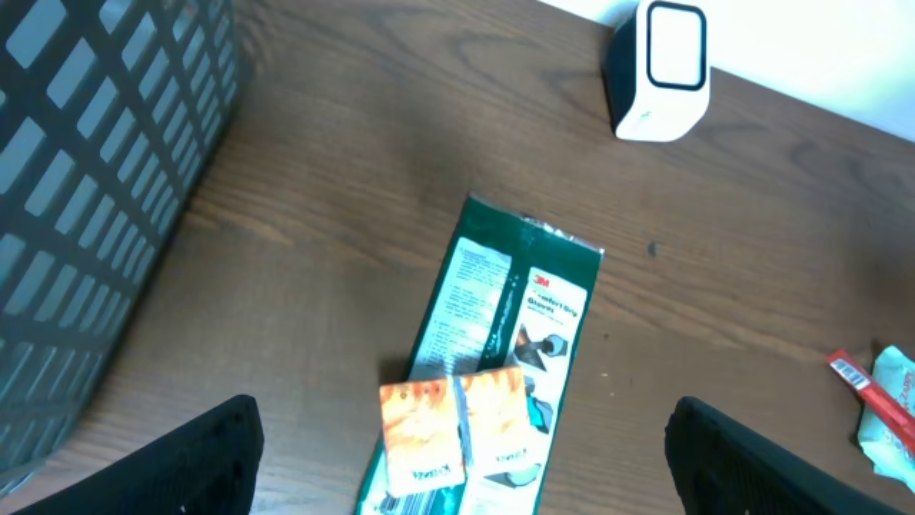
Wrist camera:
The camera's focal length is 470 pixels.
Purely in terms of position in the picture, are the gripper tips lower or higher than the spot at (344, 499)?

higher

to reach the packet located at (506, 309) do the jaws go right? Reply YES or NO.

YES

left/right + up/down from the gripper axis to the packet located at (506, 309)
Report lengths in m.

right by 0.039, then down by 0.146

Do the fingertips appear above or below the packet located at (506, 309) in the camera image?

below

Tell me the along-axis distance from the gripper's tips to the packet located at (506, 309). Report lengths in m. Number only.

0.274

